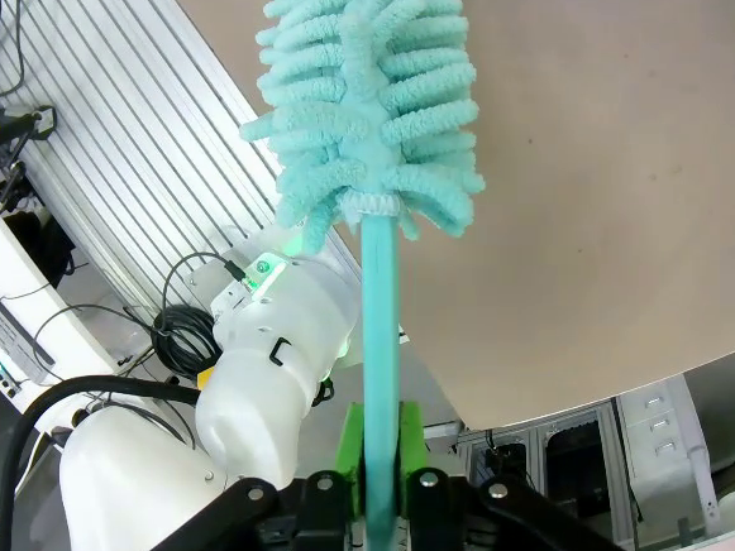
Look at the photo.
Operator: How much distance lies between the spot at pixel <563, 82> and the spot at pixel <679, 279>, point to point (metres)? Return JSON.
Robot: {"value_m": 0.207}
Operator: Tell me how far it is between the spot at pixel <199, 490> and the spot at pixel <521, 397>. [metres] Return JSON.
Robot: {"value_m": 0.335}
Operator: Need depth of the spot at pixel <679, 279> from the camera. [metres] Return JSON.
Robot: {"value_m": 0.345}
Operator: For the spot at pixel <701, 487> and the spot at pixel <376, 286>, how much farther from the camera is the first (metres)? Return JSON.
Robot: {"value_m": 0.841}
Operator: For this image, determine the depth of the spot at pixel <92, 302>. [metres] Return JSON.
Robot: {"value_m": 0.696}
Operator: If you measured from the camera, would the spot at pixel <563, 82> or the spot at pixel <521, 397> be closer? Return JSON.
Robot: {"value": "spot at pixel <563, 82>"}
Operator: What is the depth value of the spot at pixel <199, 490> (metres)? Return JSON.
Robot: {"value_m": 0.322}
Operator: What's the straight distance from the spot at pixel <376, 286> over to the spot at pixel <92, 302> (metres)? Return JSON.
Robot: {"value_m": 0.756}
